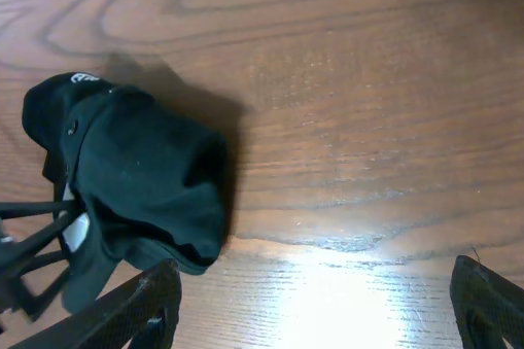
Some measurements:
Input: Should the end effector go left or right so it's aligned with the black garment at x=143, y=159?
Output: left
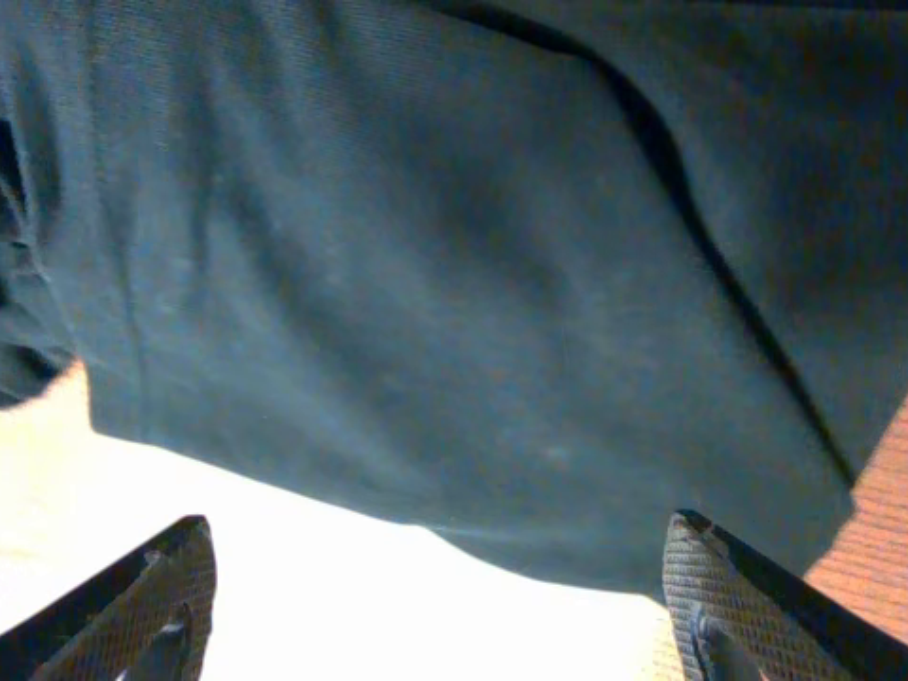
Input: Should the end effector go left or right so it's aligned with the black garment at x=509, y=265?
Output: right
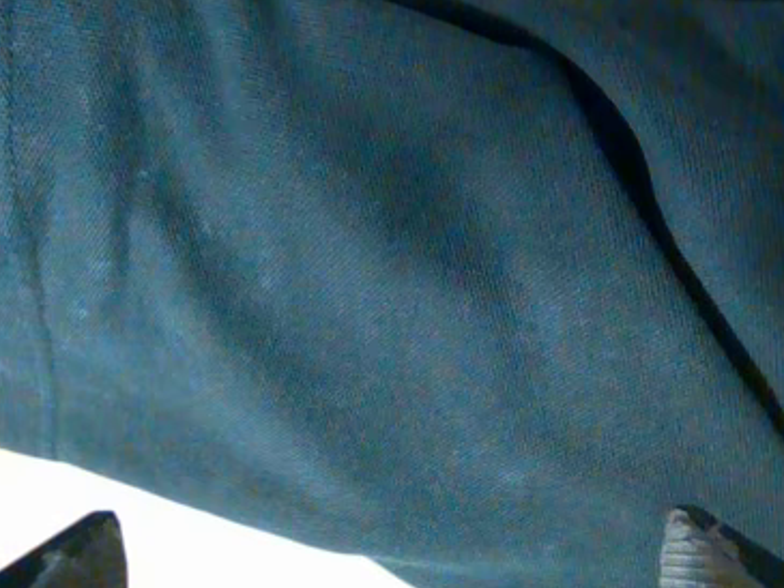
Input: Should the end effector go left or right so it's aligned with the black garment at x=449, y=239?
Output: right
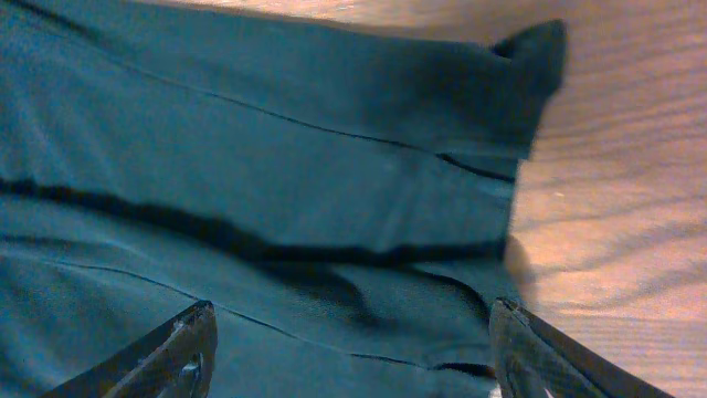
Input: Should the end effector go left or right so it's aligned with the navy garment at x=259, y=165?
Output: left
